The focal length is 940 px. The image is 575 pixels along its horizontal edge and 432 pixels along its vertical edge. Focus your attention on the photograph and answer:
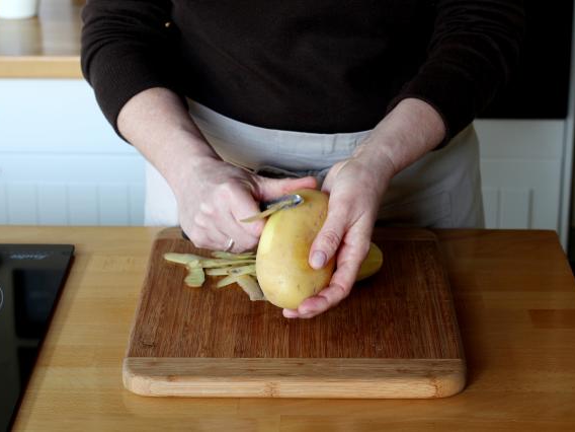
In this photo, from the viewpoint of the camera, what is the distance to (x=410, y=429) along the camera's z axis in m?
0.83

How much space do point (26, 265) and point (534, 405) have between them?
1.98 ft

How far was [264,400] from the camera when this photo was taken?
87 cm

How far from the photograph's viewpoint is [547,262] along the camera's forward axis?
1134 millimetres

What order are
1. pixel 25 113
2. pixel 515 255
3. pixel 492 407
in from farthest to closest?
pixel 25 113 → pixel 515 255 → pixel 492 407

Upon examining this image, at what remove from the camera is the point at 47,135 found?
1.83m

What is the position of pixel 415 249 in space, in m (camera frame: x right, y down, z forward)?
(0.15, 0.04, 1.11)

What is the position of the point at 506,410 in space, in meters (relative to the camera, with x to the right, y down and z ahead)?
(0.20, 0.17, 0.85)

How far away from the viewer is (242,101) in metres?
1.24

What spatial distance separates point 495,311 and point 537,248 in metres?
0.18

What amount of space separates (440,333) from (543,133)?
1152 mm

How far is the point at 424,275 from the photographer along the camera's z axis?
106cm

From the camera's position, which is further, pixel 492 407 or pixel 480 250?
pixel 480 250

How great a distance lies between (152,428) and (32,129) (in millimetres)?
1115

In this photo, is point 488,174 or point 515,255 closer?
point 515,255

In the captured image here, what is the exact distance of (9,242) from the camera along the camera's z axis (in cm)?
118

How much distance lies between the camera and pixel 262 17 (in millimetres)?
1187

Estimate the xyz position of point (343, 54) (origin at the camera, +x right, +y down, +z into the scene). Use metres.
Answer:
(0.07, -0.20, 1.19)

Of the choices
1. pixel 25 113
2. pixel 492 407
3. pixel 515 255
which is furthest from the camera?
pixel 25 113

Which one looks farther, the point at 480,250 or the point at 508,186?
the point at 508,186

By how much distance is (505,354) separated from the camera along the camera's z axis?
3.07 ft

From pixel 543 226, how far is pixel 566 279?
1023 millimetres

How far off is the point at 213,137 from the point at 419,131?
32 cm
